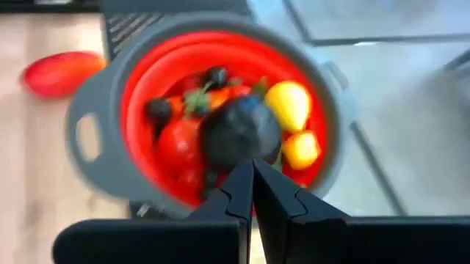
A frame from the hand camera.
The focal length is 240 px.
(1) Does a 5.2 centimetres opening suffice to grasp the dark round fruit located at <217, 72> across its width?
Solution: yep
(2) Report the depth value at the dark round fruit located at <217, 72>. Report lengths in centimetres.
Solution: 23.7 centimetres
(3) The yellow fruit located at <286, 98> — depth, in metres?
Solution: 0.225 metres
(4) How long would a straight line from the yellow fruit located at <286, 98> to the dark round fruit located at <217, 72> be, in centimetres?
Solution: 7.2 centimetres
